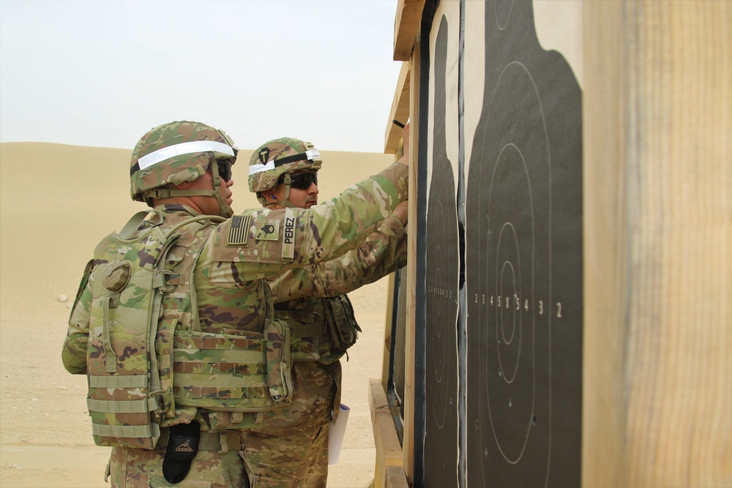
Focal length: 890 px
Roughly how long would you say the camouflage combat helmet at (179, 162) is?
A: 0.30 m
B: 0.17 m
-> A
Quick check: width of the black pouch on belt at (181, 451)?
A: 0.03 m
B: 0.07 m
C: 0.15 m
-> B
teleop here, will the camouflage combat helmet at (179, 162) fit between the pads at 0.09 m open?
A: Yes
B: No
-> B
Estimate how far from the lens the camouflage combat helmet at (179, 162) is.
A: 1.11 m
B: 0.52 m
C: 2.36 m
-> C
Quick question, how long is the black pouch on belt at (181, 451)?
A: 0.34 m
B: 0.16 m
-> B
